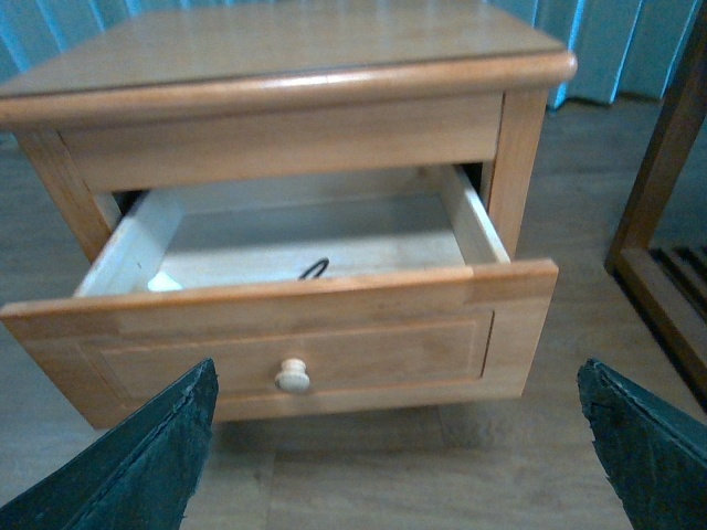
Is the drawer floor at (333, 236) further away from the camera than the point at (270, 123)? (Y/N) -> Y
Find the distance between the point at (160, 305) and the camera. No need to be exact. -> 29 cm
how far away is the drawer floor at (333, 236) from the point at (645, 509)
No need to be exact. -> 44 cm
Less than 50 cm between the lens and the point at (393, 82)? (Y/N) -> Y
